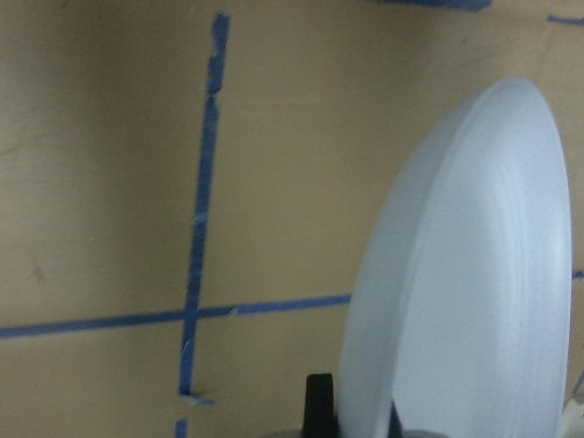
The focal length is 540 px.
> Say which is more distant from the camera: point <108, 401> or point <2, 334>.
I'd go with point <108, 401>.
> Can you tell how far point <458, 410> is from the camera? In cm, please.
Depth: 22.8 cm.
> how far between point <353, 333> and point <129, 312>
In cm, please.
~30.4 cm
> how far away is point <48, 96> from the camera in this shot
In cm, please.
About 31.4 cm.
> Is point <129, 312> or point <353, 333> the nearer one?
Closer: point <353, 333>
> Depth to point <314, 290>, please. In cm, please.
Somewhere near 45.8 cm.
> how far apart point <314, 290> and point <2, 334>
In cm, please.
Just about 23.4 cm.
